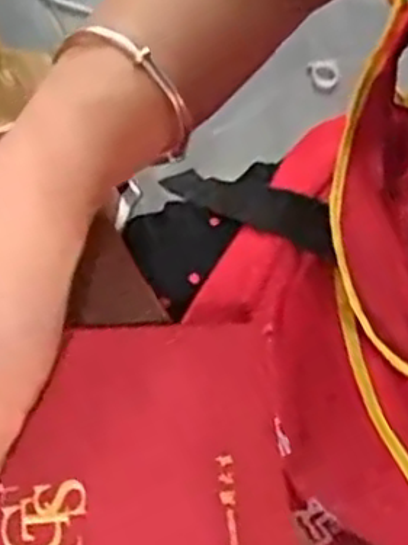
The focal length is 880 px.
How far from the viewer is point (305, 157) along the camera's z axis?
47.2cm

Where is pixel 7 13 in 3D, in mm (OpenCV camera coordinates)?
(-242, -318, 1060)

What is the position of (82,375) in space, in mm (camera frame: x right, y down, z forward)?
(-45, 38, 322)

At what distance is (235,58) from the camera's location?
364 millimetres

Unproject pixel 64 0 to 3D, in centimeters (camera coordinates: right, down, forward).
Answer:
(-16.9, -32.8, 104.6)

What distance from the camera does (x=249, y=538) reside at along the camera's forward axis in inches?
12.34

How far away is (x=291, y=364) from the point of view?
0.42m

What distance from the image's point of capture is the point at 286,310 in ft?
1.39

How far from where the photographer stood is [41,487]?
305 mm

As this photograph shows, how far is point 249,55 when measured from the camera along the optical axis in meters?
0.37

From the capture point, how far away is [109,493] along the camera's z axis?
1.014 feet

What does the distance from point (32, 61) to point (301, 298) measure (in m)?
0.23

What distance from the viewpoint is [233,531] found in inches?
12.32
